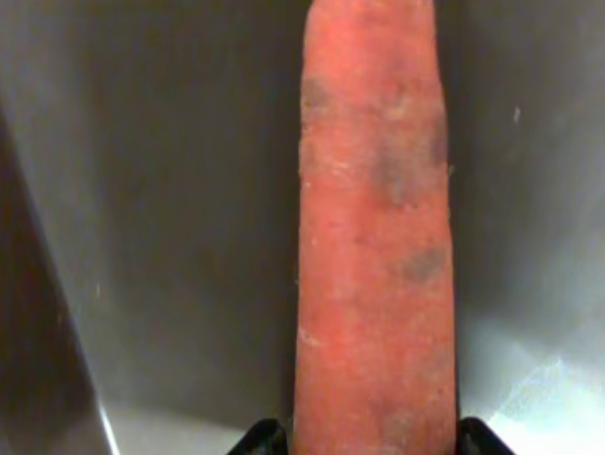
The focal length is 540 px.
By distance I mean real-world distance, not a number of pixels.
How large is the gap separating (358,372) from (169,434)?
0.047m

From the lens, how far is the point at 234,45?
87 millimetres

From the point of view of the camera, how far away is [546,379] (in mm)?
93

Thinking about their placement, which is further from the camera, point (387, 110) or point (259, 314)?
point (259, 314)

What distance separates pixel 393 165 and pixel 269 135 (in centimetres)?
2.4

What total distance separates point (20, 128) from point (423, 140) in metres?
0.066

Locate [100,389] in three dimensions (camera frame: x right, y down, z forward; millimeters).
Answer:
(-37, 30, 104)

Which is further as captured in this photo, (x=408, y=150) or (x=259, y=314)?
(x=259, y=314)

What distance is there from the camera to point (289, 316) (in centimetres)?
9.6

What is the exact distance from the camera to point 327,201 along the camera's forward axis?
7.8cm

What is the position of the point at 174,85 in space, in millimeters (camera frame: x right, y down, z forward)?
(-20, -22, 90)

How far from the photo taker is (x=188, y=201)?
9.4cm

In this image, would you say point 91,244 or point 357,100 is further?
point 91,244

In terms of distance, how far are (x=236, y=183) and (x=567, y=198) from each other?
0.182 feet

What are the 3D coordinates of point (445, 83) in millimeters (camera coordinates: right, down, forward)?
(23, -23, 85)

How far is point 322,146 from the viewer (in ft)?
0.257

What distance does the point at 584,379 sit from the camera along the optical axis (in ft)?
0.303

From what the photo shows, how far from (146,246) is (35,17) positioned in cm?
3.9

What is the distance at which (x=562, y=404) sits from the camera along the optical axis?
9.4 cm

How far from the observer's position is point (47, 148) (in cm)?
9.5

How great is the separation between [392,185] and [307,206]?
0.52 inches
